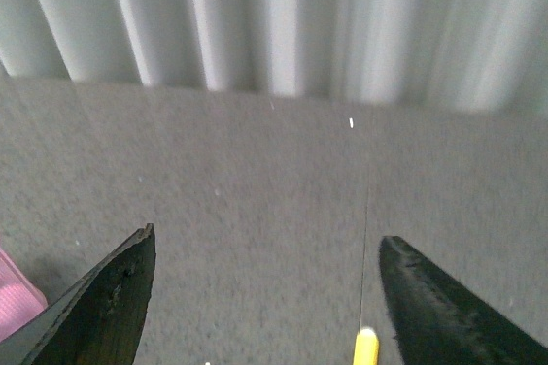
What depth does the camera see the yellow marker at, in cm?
27.8cm.
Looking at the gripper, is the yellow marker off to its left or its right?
Right.
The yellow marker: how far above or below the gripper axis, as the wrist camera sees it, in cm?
18.8cm down.
